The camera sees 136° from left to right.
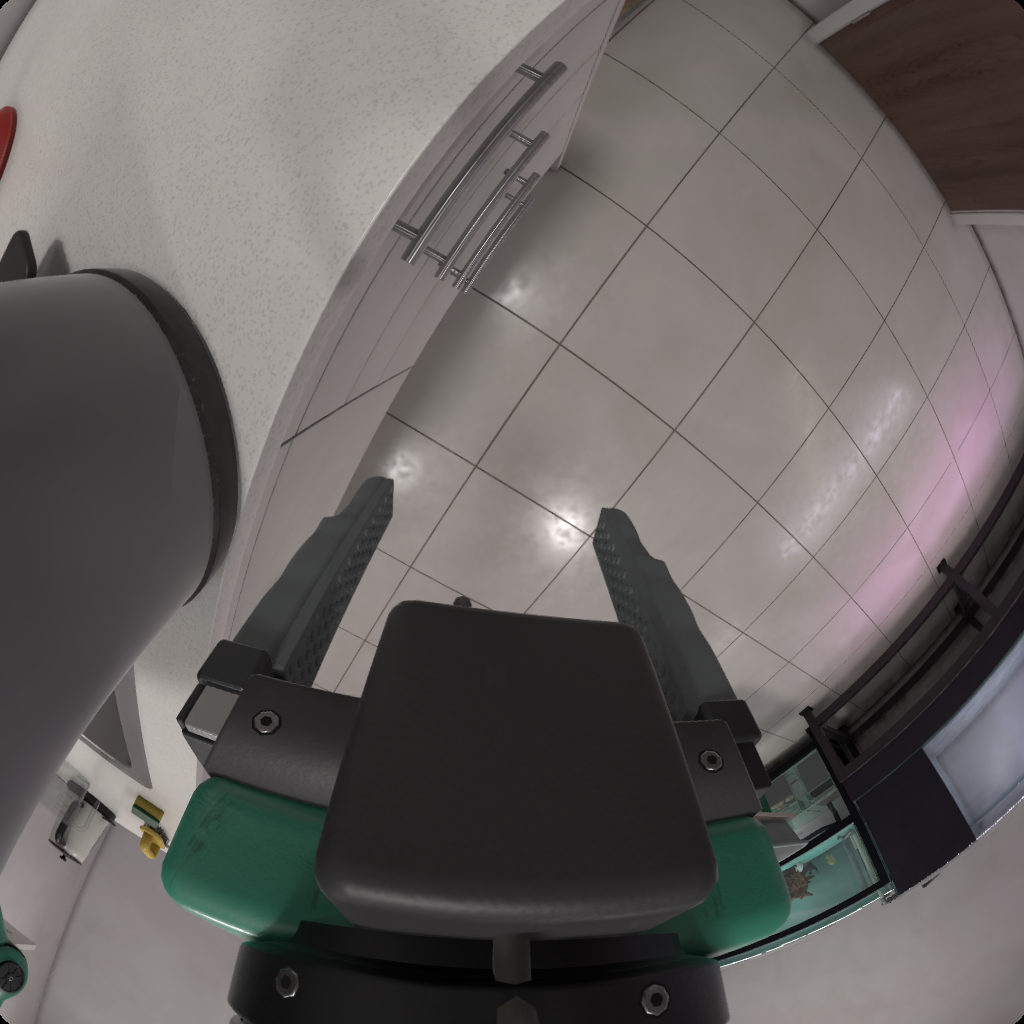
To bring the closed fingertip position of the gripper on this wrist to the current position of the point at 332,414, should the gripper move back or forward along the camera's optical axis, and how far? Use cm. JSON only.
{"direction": "forward", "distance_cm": 32.4}

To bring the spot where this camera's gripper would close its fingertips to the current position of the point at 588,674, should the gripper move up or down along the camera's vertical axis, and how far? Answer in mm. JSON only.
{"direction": "down", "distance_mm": 17}

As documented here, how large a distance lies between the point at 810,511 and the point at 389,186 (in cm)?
155.3

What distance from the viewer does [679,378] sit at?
107.5cm

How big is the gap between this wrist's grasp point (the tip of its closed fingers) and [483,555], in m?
1.148

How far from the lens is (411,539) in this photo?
1281 millimetres

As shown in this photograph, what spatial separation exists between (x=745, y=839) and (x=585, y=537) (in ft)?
4.120

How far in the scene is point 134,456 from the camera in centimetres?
13.5

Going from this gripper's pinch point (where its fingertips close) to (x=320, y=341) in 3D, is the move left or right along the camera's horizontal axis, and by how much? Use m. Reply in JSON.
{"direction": "left", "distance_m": 0.099}

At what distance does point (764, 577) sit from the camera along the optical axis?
136.6 centimetres

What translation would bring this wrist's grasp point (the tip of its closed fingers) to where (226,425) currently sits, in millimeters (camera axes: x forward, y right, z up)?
(33, -153, 48)

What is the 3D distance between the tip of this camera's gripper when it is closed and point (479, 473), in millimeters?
1032

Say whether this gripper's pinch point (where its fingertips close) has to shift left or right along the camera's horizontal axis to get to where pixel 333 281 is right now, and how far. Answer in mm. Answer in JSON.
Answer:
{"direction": "left", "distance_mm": 82}

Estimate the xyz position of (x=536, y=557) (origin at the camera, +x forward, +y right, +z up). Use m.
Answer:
(1.311, 0.075, -0.138)

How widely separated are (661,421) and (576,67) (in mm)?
921

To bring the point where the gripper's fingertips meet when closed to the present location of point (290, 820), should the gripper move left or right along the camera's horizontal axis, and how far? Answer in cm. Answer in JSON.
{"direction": "left", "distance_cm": 2.0}

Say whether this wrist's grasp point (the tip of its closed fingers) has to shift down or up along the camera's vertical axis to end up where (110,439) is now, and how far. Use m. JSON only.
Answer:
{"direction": "up", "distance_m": 0.029}

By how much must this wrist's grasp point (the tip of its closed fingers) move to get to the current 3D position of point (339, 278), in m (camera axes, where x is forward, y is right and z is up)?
(0.011, -0.078, 0.115)

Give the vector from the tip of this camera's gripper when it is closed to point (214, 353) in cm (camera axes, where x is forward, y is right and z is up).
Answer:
(2.3, -16.0, 8.9)

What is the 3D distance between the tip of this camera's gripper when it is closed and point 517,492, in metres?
1.052
